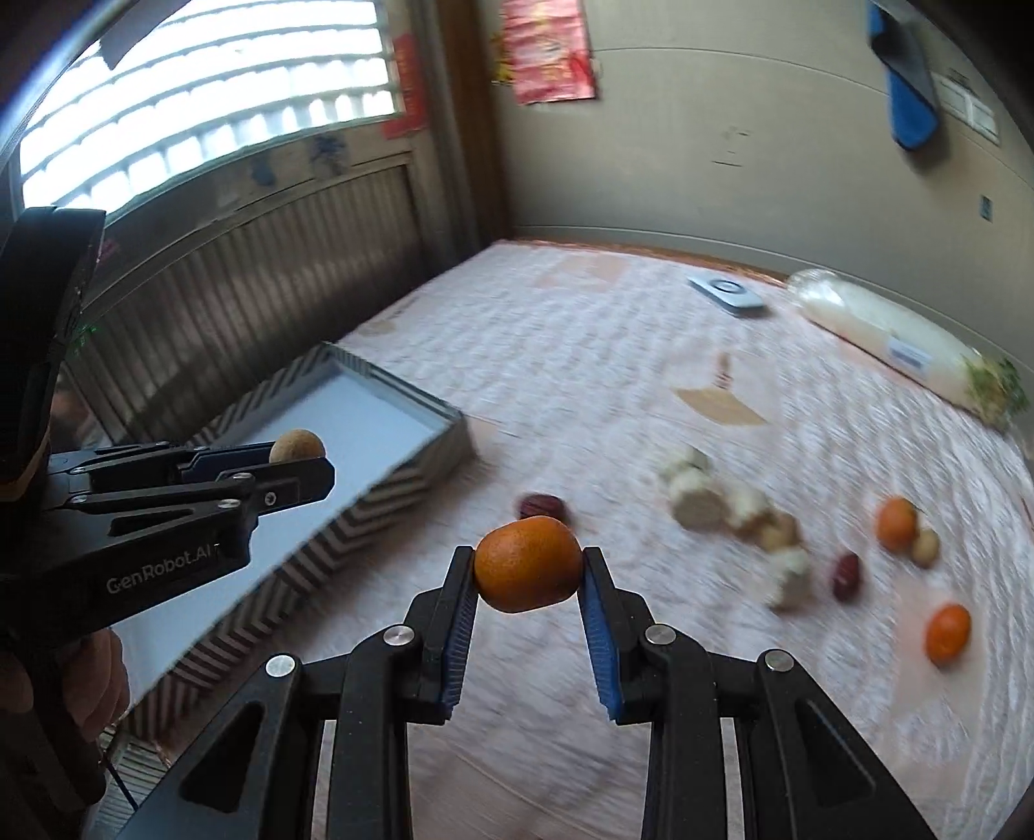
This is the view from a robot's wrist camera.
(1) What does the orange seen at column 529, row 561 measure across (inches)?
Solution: 1.2 in
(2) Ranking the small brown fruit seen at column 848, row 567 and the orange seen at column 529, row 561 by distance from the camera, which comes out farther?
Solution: The small brown fruit
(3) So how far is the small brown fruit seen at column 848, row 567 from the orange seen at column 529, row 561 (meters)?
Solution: 0.183 m
